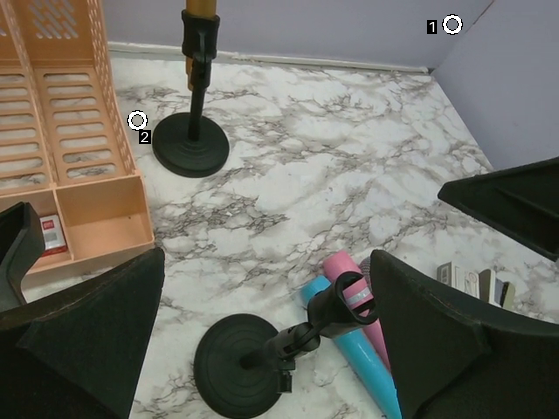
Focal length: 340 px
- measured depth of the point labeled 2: 50.8 cm
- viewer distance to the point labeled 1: 79.3 cm
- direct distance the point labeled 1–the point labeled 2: 74.2 cm
